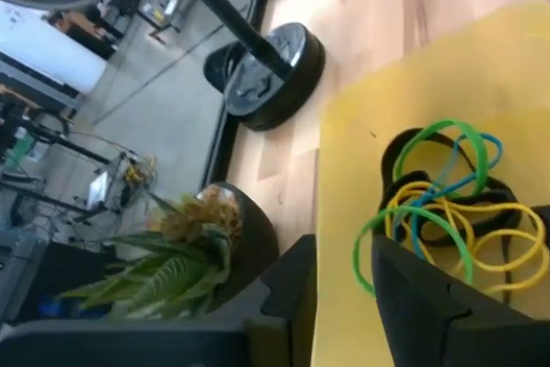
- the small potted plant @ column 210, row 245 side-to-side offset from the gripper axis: 0.076 metres left
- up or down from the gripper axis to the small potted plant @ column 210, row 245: down
